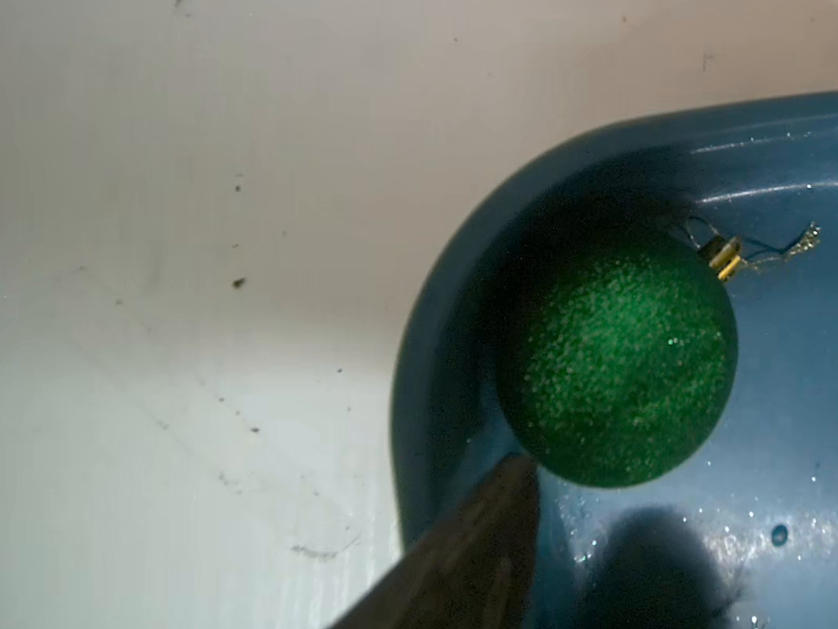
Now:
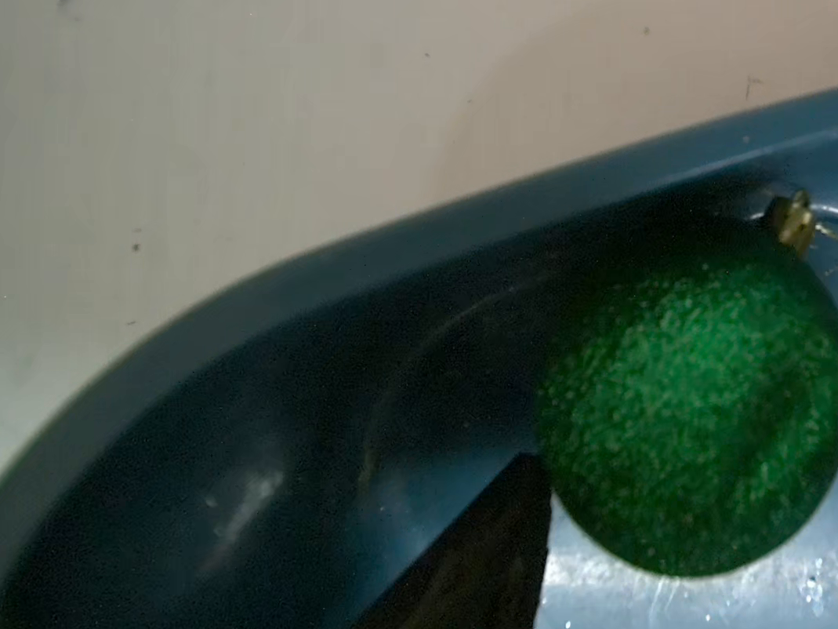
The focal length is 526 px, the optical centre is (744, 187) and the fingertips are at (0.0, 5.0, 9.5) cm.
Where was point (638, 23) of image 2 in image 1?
[617, 17]
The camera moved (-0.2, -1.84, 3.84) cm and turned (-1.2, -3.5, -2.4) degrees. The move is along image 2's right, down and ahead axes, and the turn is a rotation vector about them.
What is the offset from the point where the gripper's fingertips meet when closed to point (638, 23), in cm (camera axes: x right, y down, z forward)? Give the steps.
Same point in image 1: (617, 17)
Lens distortion: small, but non-square pixels can throw off triangulation
Depth ≈ 12.4 cm
Right of the camera ≈ -2.5 cm
Down from the camera ≈ -3.6 cm
From the fingertips = (right, down, depth) - fingertips = (-2.5, -3.6, 12.4) - (0.0, 5.0, 9.5) = (-2.5, -8.6, 2.9) cm
Between the fingers? no
